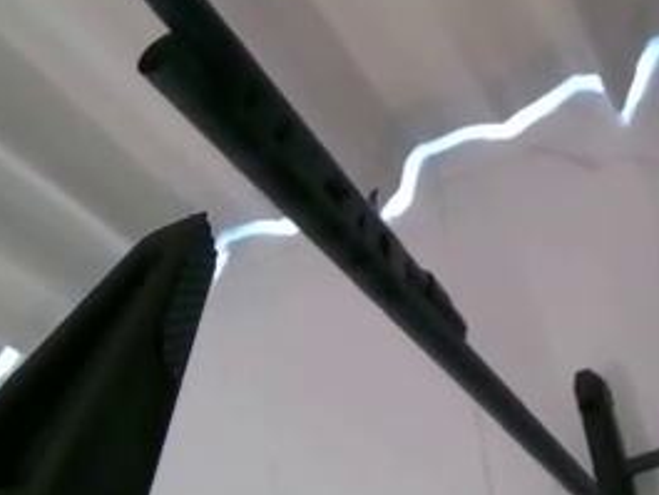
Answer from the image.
Tell me how far into the scene the spot at (269,319) sits, measured from the camera.
A: 2.08 metres
B: 1.29 metres
C: 3.34 metres
Answer:
B
Tell me how far into the scene the spot at (364,140) sits, measured from the camera.
A: 1.95 metres
B: 1.27 metres
Answer:
B
Tell me how far into the scene the spot at (43,294) sits, measured from the camera.
A: 2.32 metres
B: 1.39 metres
Answer:
B
Tell me how far into the scene the spot at (361,152) sits, measured from the camera.
A: 1.28 metres
B: 0.76 metres
Answer:
A
Tell me how far into the scene the spot at (632,175) sits, measured from the camera.
A: 2.79 metres
B: 0.67 metres
C: 1.08 metres
D: 1.74 metres
Answer:
C
Tell me how far into the scene the spot at (115,11) sits, measured from the camera.
A: 1.10 metres
B: 0.61 metres
Answer:
A
